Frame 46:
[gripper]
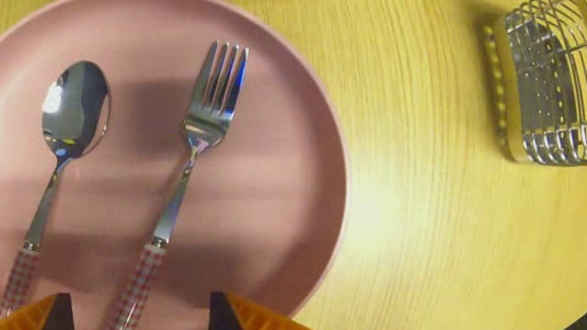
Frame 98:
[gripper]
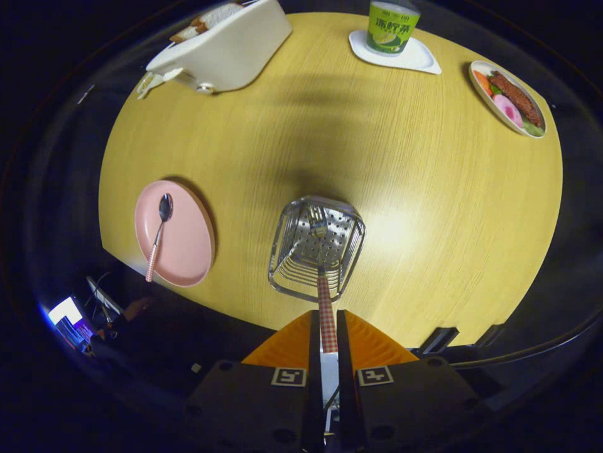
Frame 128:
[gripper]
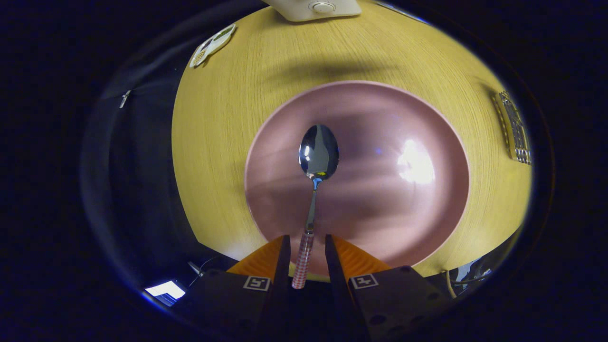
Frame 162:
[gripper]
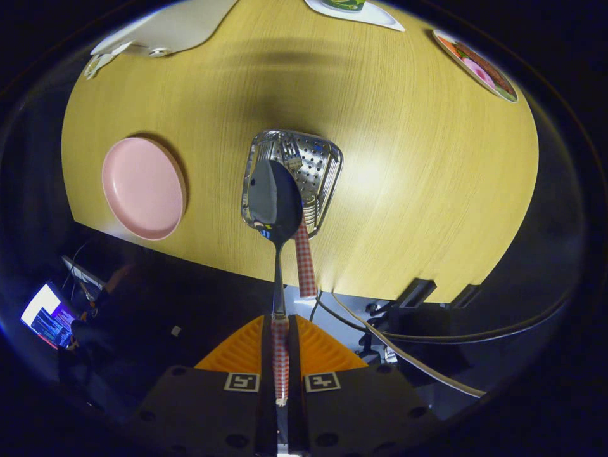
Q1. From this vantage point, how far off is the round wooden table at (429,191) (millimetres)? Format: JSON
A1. {"answer_mm": 241}

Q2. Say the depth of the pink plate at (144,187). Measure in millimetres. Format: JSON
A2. {"answer_mm": 276}

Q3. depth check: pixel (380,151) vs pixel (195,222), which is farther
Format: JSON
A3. {"answer": "pixel (195,222)"}

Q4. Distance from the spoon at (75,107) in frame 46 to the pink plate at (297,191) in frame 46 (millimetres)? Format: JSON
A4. {"answer_mm": 122}

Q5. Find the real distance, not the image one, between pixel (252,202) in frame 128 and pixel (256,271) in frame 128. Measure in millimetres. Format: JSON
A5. {"answer_mm": 90}

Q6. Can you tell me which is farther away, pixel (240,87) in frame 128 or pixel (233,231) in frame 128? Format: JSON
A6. {"answer": "pixel (233,231) in frame 128"}

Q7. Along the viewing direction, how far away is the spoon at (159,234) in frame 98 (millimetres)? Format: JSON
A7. {"answer_mm": 330}

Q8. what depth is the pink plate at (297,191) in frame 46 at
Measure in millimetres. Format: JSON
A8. {"answer_mm": 173}

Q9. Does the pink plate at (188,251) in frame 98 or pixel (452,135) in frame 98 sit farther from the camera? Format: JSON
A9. {"answer": "pink plate at (188,251) in frame 98"}

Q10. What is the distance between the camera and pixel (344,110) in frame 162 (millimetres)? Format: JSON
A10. {"answer_mm": 201}

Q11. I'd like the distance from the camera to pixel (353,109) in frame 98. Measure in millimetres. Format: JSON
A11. {"answer_mm": 223}

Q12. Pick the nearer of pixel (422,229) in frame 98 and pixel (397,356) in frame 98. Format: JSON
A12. {"answer": "pixel (397,356) in frame 98"}

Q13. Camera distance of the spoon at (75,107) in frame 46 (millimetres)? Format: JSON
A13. {"answer_mm": 155}

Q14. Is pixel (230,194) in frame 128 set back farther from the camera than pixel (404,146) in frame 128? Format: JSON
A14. {"answer": true}

